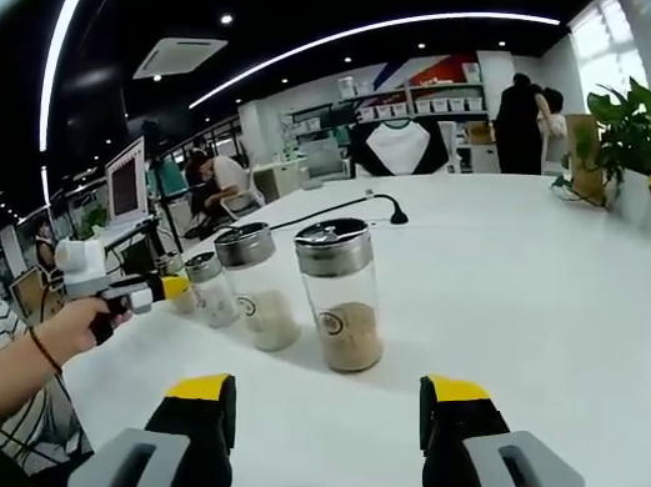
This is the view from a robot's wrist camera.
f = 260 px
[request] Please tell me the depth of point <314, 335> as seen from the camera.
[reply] About 0.262m.
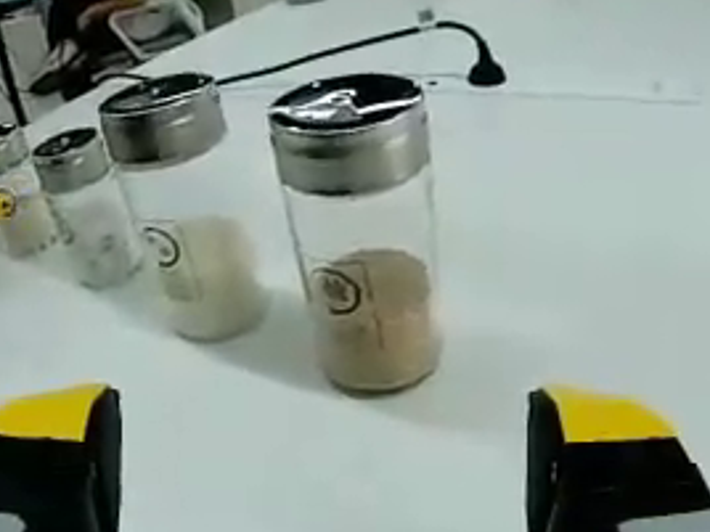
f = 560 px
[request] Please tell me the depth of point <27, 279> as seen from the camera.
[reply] About 0.328m.
